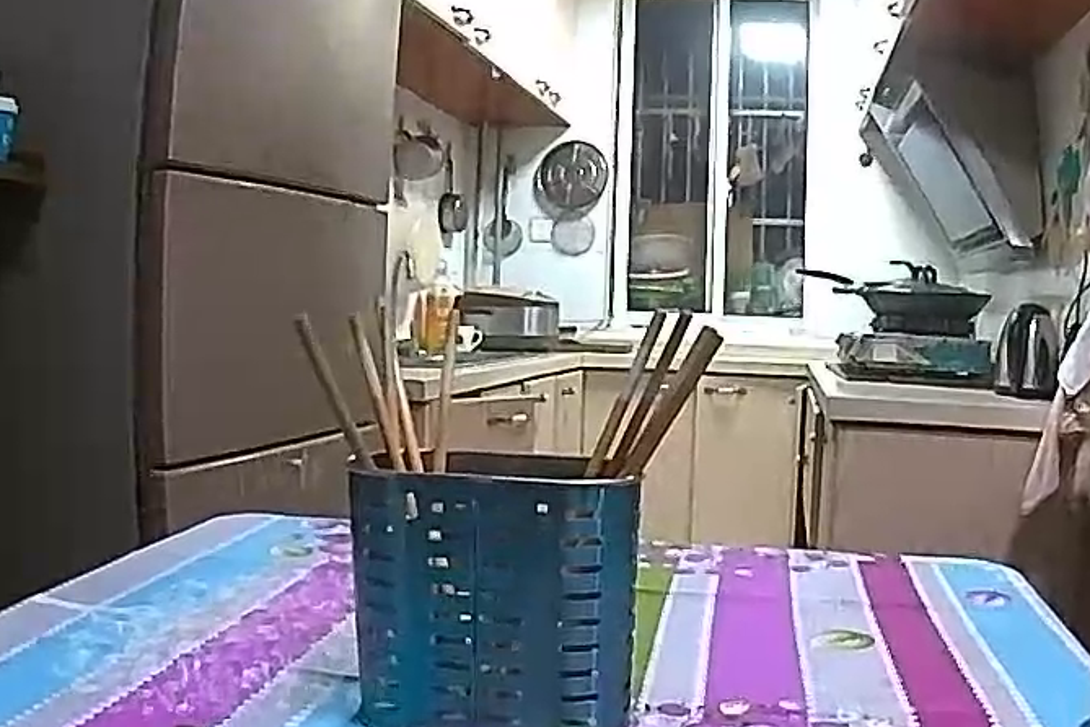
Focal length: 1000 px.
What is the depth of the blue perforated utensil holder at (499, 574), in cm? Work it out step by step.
Physical size ~ 14.3 cm
Edges: (355, 595), (634, 604)
Size in the image = sqrt((634 - 355)**2 + (604 - 595)**2) = 279 px
Distance = focal length * physical size / size in the image = 1000 * 14.3 / 279 = 51.3 cm
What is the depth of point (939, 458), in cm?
186.1
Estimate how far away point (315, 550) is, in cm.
85.4
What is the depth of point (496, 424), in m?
2.212
